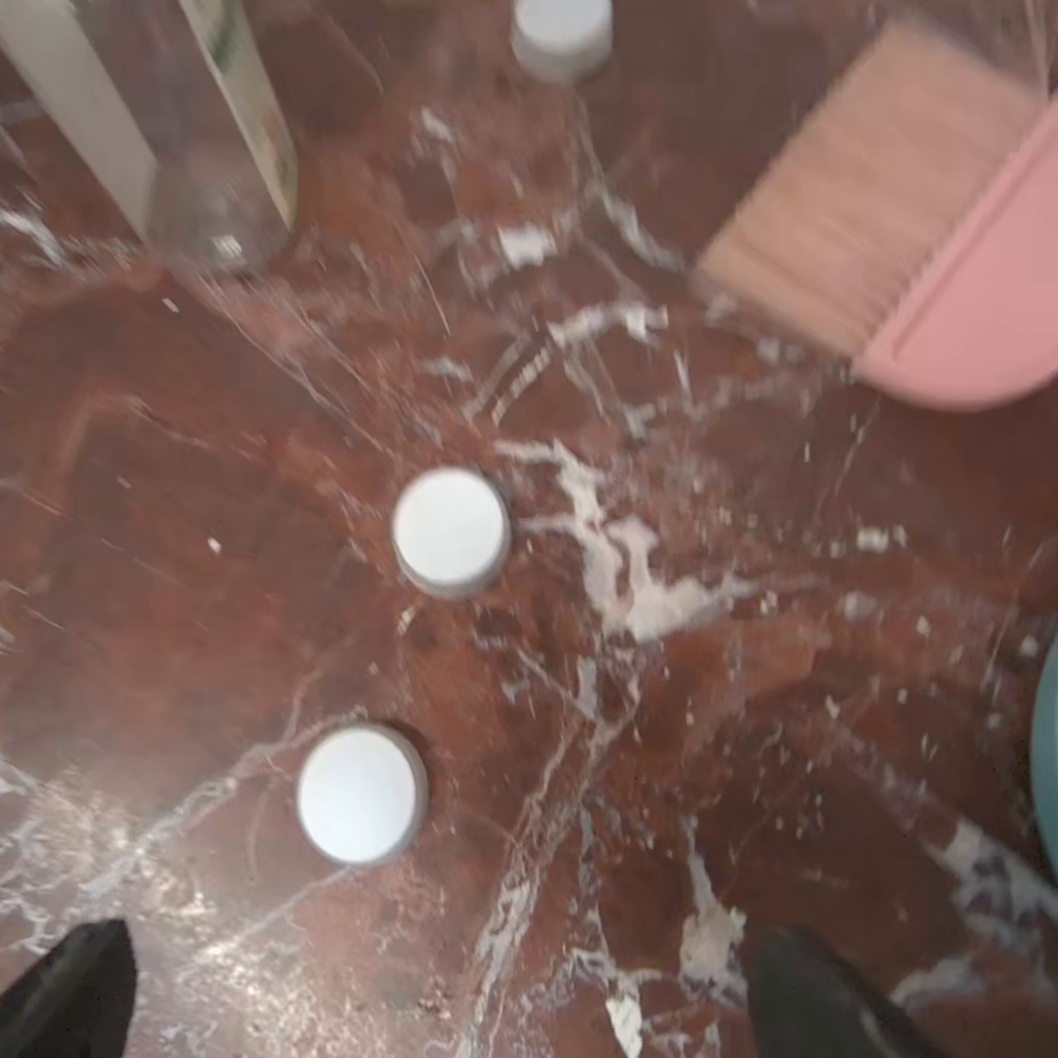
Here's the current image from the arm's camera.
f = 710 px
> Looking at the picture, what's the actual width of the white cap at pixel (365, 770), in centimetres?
Maybe 4.1 centimetres.
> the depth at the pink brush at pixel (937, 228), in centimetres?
It's about 24.7 centimetres away.
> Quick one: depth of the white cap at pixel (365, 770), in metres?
I'd say 0.222 metres.
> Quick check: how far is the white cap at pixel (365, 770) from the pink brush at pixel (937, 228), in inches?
Just about 10.3 inches.
